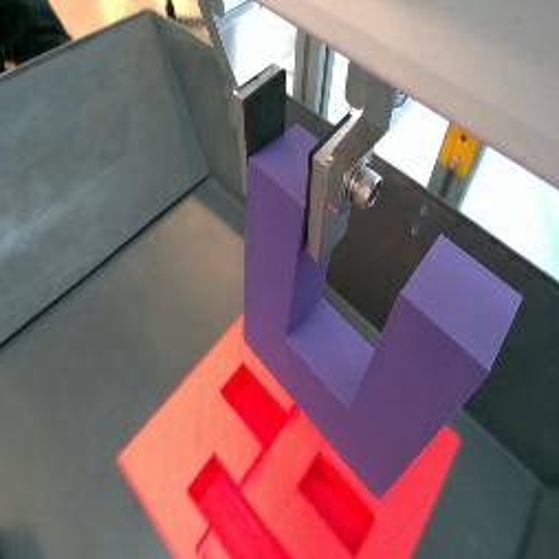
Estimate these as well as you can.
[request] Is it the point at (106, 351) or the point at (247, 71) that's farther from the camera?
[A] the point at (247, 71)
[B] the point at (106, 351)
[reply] B
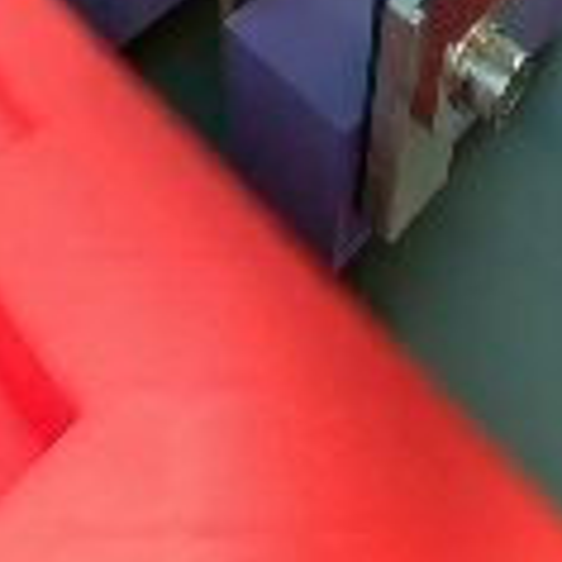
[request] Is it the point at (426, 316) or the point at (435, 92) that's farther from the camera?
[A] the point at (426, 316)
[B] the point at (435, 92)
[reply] A
